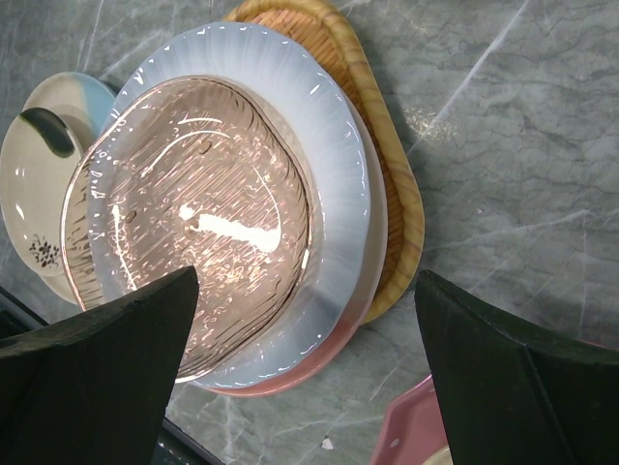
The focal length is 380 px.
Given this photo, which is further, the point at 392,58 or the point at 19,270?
the point at 19,270

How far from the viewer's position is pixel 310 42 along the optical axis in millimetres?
211

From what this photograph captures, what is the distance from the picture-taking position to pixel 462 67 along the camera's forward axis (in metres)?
0.193

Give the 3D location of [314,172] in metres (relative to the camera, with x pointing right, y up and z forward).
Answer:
(-0.001, 0.025, 0.166)

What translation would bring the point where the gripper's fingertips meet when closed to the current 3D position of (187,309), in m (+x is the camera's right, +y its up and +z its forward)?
(-0.042, -0.010, -0.010)

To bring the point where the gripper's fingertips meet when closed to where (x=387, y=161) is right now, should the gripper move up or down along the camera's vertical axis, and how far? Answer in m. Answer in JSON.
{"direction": "up", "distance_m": 0.053}

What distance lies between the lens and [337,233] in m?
0.160

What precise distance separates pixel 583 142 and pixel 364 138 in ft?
0.335

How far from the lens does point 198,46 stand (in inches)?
7.61

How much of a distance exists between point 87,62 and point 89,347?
1.129ft

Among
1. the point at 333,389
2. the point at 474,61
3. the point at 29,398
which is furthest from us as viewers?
the point at 333,389

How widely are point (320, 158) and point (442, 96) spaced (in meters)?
0.083

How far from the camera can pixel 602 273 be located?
0.571ft

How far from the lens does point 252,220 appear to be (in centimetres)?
18.8

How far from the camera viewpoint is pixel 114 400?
9.1cm

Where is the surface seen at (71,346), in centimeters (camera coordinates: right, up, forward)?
(-4.9, -2.3, 7.5)

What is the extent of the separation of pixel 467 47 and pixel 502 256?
10.7cm

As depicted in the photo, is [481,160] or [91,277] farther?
[91,277]

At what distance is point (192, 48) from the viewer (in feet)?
0.641

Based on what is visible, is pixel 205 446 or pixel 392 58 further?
pixel 205 446

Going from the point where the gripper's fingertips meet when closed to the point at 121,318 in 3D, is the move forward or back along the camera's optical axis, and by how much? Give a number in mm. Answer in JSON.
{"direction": "back", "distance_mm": 55}

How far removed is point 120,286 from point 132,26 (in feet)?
0.703

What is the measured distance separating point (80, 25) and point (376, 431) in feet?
1.331

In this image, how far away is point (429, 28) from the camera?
0.198m

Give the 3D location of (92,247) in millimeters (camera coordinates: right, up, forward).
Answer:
(-136, -10, 228)

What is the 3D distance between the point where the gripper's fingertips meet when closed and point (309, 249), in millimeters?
19

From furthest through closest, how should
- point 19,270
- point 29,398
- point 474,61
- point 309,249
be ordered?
point 19,270, point 474,61, point 309,249, point 29,398
